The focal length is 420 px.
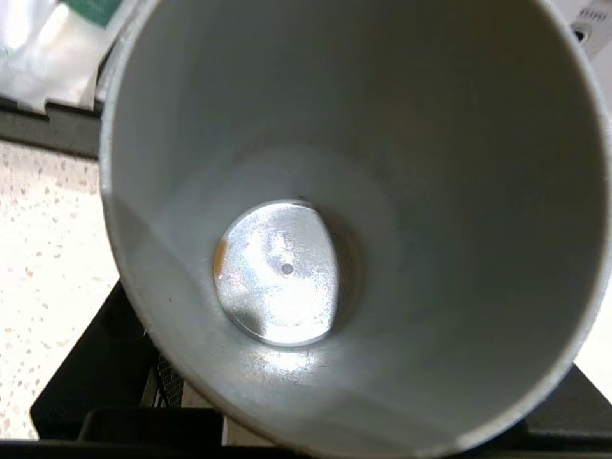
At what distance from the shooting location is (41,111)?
190mm

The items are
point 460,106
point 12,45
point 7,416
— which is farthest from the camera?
point 12,45

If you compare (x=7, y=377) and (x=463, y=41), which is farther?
(x=7, y=377)

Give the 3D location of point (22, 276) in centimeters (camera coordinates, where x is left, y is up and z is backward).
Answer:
(14.2, -2.4, -19.6)

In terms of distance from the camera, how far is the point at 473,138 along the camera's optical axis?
0.10 metres

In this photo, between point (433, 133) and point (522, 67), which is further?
point (433, 133)

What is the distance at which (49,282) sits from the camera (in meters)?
0.20

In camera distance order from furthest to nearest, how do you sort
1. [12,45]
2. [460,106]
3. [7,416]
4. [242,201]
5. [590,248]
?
[12,45] > [7,416] > [242,201] > [460,106] > [590,248]

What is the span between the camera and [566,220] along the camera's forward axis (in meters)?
0.08

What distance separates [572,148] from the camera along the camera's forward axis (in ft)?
0.26

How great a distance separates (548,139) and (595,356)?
8.73 inches

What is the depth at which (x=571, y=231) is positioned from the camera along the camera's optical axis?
0.08 metres

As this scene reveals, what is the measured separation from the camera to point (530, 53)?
80 millimetres

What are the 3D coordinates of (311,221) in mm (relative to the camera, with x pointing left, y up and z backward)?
(-2, 3, -151)

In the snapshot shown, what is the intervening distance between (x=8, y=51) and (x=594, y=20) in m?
0.42

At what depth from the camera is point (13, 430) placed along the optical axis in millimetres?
174

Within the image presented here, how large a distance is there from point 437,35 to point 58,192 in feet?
0.67

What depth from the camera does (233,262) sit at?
0.475 ft

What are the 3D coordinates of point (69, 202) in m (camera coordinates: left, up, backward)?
(0.127, 0.015, -0.213)

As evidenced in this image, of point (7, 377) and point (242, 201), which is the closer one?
point (242, 201)

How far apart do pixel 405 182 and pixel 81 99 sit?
174mm

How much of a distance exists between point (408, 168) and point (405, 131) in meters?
0.01

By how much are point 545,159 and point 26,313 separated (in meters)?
0.22
